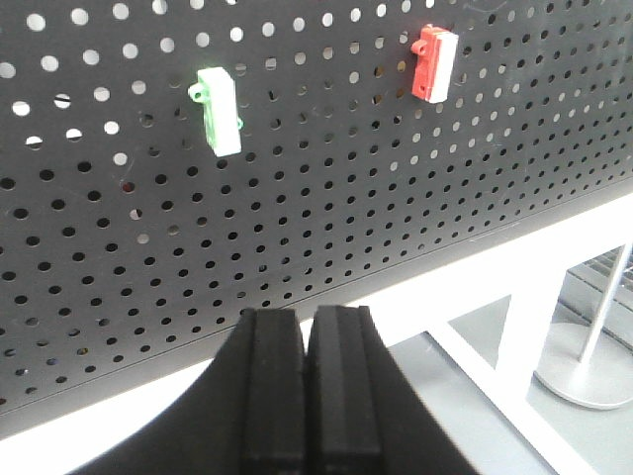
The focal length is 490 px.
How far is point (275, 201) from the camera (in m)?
0.280
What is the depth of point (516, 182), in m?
0.372
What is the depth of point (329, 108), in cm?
26.8
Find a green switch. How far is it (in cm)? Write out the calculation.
Pixel: (220, 109)
Edge pixels: (207, 67), (224, 156)
Apparent size = sqrt((224 - 207)^2 + (156 - 67)^2) = 91 px
True size: about 4.1 cm
Distance = focal length * true size / apparent size = 490 * 4.1 / 91 = 22.1 cm
